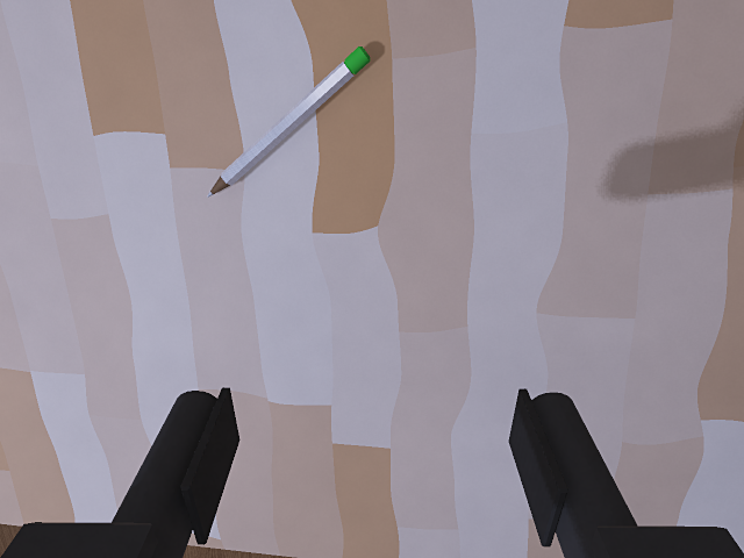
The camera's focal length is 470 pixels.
how far to strafe and how far to raise or lower to aim at the pencil
Answer in centimeters. Tell me briefly.
Answer:
Shift 3.5 cm to the left and 5.0 cm up.
How far should I advance the hand so its fingertips are level with the pencil? Answer in centimeters. Tell me briefly.
Answer:
12.2 cm or so.
Relative to the gripper, how far over to the left or right is the spot at pixel column 424, row 241? Answer in centimeters. Tell me briefly.
Answer:
Roughly 2.3 cm to the right.
Tell me the up/down offset of the spot at pixel column 725, row 223 relative to the end effector's line of sight in the wrist image. Answer in centimeters. Tell me briefly.
Answer:
1.4 cm up.
